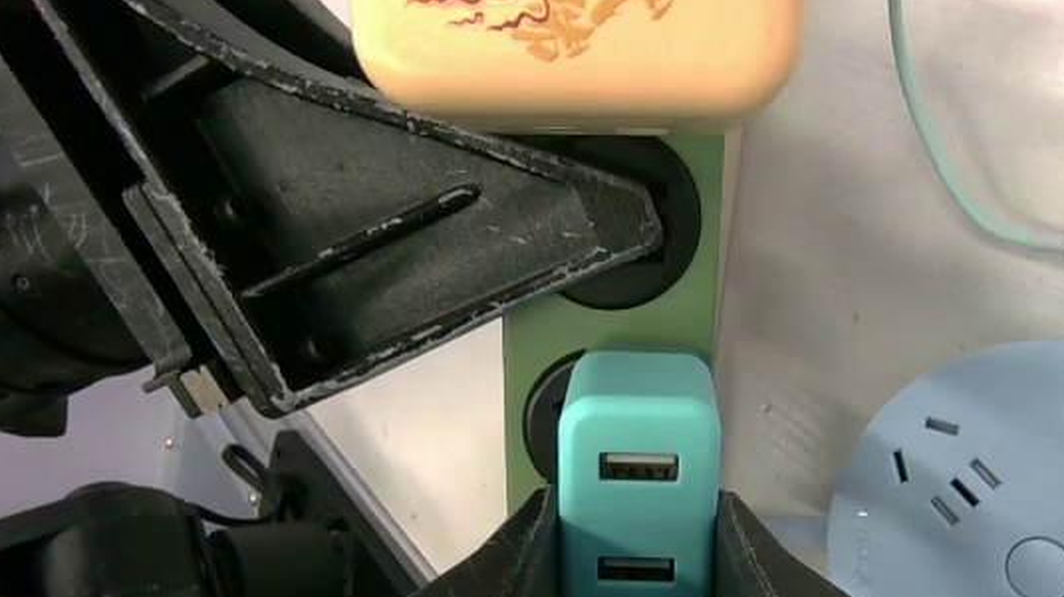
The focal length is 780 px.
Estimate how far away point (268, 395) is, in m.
0.15
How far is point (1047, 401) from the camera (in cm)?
16.6
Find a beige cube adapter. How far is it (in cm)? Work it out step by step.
Position in the image: (503, 28)
Opposite edges: (354, 30), (800, 30)
Apparent size = 800 - 354 = 446 px
Physical size ≈ 5.3 cm
Depth = focal length × physical size / apparent size = 780 × 5.3 / 446 = 9.3 cm
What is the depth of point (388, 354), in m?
0.15
